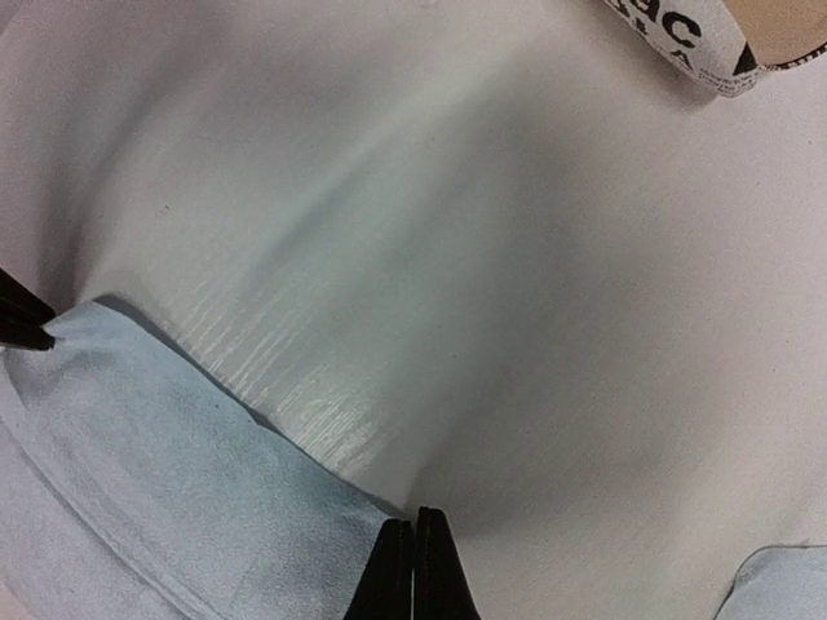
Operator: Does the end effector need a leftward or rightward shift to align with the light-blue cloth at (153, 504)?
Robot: Left
